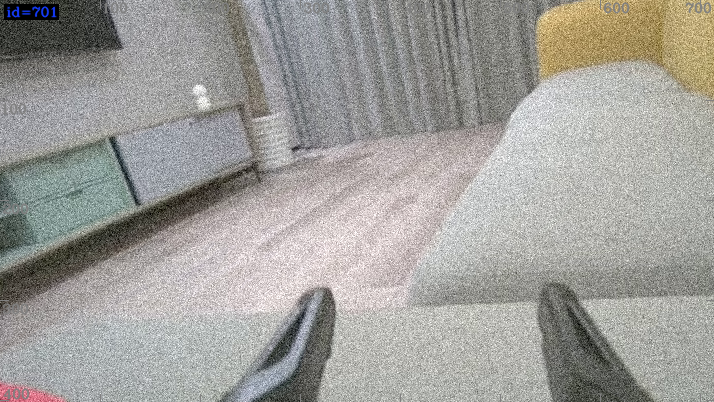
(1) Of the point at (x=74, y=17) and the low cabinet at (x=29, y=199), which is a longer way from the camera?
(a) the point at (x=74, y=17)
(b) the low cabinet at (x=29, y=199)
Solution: a
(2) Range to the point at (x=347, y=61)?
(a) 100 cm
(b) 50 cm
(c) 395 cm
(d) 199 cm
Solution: c
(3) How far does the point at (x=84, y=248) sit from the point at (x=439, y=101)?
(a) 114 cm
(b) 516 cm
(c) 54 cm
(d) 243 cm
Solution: d
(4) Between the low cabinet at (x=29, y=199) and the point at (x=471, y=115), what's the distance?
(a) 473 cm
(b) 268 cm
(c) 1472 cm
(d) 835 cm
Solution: b
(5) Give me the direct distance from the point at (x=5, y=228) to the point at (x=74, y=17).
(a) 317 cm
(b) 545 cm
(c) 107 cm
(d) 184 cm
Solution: c
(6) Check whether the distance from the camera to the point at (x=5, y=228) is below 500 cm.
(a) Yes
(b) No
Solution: a
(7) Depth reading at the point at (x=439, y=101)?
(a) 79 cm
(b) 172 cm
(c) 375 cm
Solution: c
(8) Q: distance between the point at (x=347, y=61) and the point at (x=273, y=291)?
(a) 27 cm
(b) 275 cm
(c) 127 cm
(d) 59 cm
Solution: b
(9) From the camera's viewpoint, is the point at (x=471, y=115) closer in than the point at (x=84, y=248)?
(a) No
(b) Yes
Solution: a
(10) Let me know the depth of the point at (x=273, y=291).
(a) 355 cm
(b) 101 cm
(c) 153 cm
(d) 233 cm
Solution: c
